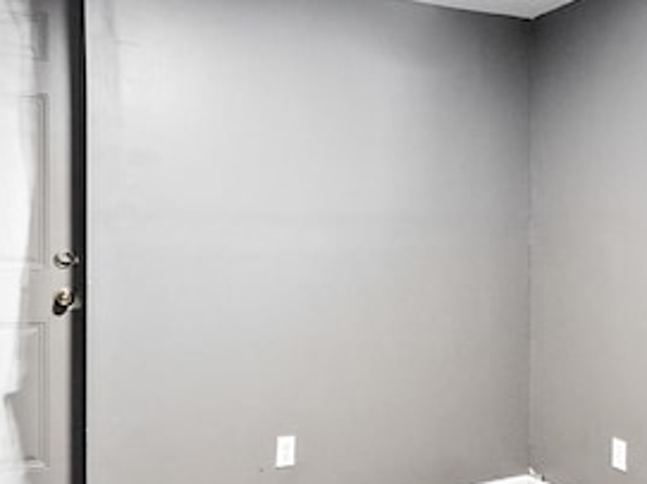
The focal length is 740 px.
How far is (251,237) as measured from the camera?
293 cm

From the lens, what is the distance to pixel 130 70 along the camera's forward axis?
110 inches

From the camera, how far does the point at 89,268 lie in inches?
107

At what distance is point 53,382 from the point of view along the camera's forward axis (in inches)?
113

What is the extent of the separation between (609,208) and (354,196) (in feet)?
3.44

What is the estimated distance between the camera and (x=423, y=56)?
10.5 feet

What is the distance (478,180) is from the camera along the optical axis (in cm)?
328

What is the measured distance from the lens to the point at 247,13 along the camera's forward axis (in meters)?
2.93

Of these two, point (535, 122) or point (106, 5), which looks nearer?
point (106, 5)

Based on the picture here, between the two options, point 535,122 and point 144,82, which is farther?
point 535,122

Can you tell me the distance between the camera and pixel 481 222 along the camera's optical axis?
3278 mm

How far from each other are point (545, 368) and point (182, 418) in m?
1.59

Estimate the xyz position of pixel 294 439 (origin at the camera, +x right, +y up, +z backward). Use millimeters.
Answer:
(-103, -797, -2973)

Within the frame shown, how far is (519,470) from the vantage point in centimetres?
333

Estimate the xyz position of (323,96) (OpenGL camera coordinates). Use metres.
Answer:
(0.01, 0.59, -3.04)

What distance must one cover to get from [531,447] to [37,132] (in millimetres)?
2479

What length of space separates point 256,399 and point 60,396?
0.72m

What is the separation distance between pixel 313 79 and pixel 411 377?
4.34ft

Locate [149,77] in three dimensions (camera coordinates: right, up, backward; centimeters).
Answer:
(-62, 60, -281)

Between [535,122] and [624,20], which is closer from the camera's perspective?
[624,20]

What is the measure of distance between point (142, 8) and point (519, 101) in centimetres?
167
